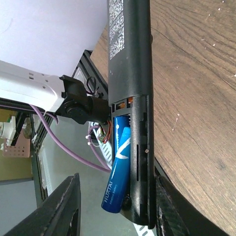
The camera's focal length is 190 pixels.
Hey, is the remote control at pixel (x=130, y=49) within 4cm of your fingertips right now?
No.
